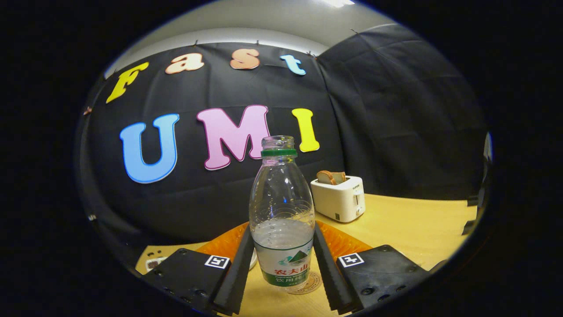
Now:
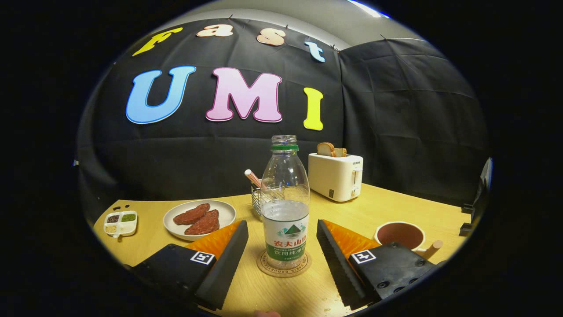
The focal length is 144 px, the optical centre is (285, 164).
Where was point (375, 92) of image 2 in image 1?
[362, 95]
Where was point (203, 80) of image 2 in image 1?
[190, 128]
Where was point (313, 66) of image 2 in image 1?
[295, 82]
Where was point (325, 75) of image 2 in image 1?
[309, 88]
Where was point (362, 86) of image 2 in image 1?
[348, 92]
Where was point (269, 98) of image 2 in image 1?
[260, 133]
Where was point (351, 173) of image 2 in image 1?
[353, 197]
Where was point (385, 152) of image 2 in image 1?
[386, 155]
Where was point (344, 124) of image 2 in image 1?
[340, 135]
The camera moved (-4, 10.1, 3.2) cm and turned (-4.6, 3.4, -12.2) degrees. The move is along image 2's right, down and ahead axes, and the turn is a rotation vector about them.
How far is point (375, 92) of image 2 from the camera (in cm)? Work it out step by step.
Same point in image 1: (362, 95)
Lens distortion: too large to triangulate
Depth ≈ 81.6 cm
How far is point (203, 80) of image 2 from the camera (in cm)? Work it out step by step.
Same point in image 1: (190, 128)
Lens distortion: too large to triangulate
Depth ≈ 41.8 cm
